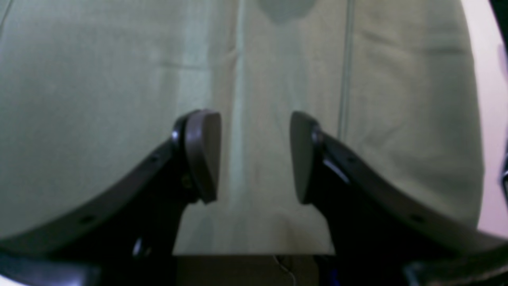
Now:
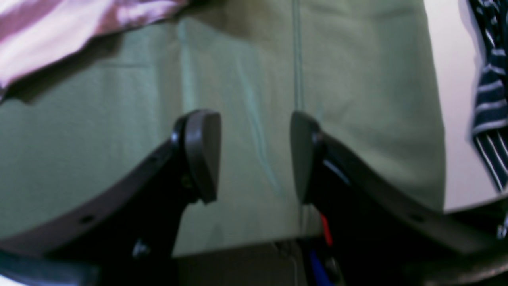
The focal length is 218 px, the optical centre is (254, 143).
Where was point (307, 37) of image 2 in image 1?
[357, 62]
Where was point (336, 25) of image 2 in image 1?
[386, 53]
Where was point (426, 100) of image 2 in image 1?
[467, 138]
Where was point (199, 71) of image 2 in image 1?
[251, 81]
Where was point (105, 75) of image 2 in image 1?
[165, 73]
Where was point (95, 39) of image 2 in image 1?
[161, 39]
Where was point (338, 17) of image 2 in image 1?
[389, 46]
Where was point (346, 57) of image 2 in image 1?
[392, 86]
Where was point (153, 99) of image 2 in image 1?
[206, 101]
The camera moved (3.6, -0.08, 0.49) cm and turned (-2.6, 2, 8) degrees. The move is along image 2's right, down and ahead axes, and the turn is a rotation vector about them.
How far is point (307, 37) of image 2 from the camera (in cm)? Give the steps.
Same point in image 1: (357, 62)
Lens distortion: small
Without the rotation = (357, 62) rotated by (2.6, -2, -8) degrees = (337, 39)
Parallax in x = 337 - 307 = 30 px
Pixels from centre = 337 - 254 = 83 px
Depth = (focal length × move right - pixels from centre × move ahead) / parallax = (218 × 3.6 - 83 × 0.49) / 30 = (784.8 - 40.67) / 30 = 744.13 / 30 = 24.8 cm
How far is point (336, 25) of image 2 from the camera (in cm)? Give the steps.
Same point in image 1: (386, 53)
Lens distortion: small
Without the rotation = (386, 53) rotated by (2.6, -2, -8) degrees = (364, 26)
Parallax in x = 364 - 336 = 28 px
Pixels from centre = 364 - 254 = 110 px
Depth = (focal length × move right - pixels from centre × move ahead) / parallax = (218 × 3.6 - 110 × 0.49) / 28 = (784.8 - 53.9) / 28 = 730.9 / 28 = 26.1 cm
